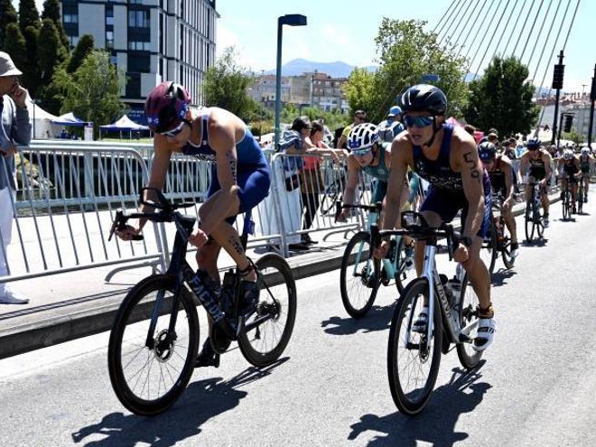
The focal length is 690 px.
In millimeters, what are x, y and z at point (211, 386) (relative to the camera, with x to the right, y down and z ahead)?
(-591, 1120, 4717)

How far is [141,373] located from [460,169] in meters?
2.46

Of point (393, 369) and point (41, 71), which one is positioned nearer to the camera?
point (393, 369)

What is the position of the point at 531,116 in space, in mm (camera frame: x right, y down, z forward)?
(25544, -11759, 74538)

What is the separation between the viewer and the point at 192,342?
4300mm

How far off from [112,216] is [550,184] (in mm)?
23996

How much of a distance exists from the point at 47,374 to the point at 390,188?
107 inches

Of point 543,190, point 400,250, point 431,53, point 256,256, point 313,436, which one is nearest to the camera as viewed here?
point 313,436

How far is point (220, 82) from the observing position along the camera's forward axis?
7469 centimetres

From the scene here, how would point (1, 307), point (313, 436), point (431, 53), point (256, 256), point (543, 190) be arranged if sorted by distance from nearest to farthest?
1. point (313, 436)
2. point (1, 307)
3. point (256, 256)
4. point (543, 190)
5. point (431, 53)

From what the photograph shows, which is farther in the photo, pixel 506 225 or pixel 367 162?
pixel 506 225

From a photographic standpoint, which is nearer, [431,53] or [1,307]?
[1,307]

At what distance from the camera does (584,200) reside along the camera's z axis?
74.6 ft

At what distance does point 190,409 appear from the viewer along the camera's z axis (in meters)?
4.31

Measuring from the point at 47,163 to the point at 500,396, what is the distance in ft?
17.8

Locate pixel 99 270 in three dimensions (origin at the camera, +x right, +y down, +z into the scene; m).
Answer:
(-2.16, 0.51, 7.53)

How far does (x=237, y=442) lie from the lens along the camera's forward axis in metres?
3.83

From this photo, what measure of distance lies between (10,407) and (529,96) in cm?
7619

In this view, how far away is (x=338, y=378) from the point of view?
4.93m

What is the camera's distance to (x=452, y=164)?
4662mm

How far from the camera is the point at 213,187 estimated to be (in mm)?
4936

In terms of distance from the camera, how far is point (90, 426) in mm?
3975

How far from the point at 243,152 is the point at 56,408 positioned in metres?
2.04
